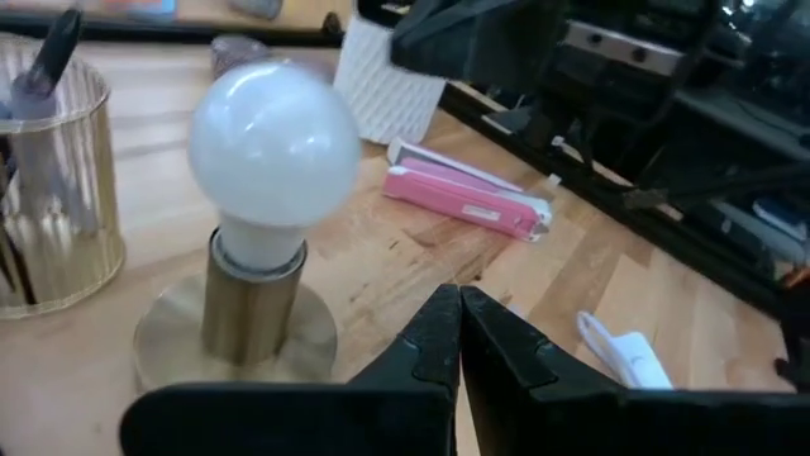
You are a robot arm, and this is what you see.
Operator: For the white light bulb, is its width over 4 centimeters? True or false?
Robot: true
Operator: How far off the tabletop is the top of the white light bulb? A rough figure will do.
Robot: 15 centimeters
